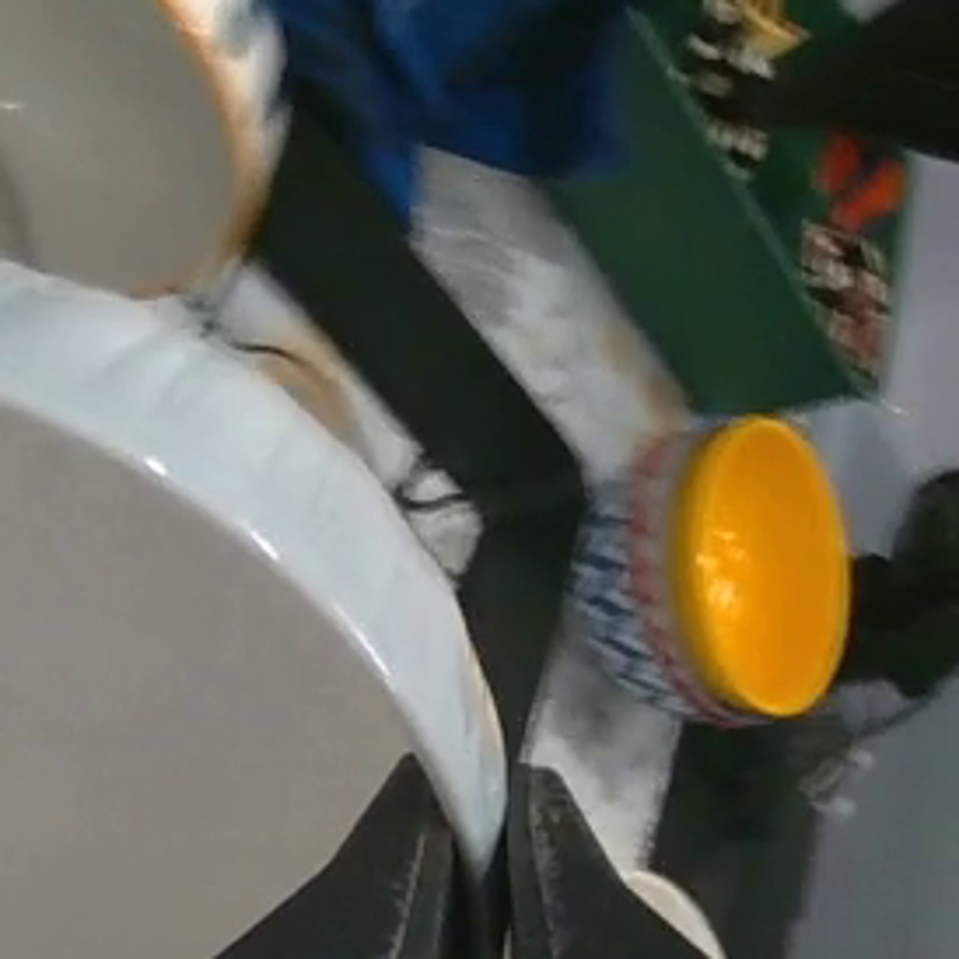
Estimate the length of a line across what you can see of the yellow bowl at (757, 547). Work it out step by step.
Actual size ≈ 11.0 cm
Edges: (761, 418), (761, 712)
Size in the image = 712 - 418 = 294 px
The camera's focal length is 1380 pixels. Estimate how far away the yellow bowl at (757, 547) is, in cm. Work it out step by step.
Depth = focal length * actual size / size in the image = 1380 * 11.0 / 294 = 51.6 cm
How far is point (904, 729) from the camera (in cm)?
80.1
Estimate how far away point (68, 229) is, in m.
0.325
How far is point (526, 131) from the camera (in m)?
0.500
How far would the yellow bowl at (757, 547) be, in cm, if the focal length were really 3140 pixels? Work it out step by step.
Depth = focal length * actual size / size in the image = 3140 * 11.0 / 294 = 117.5 cm
